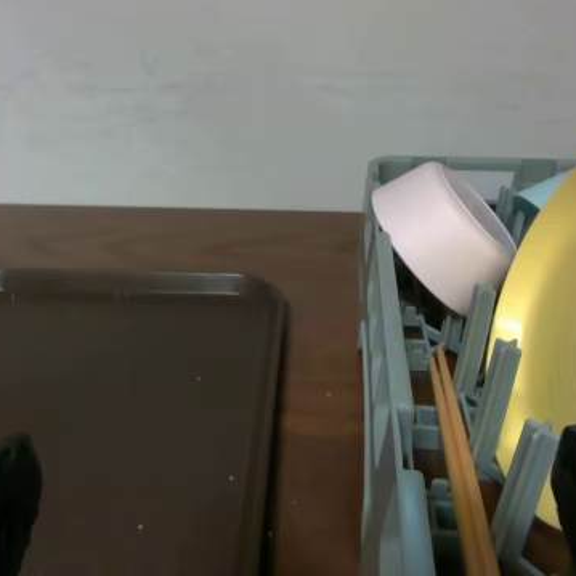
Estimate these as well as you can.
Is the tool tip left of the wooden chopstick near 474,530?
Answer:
yep
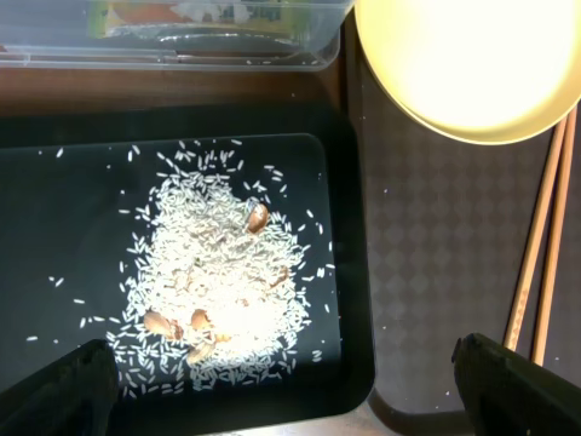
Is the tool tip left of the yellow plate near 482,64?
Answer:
yep
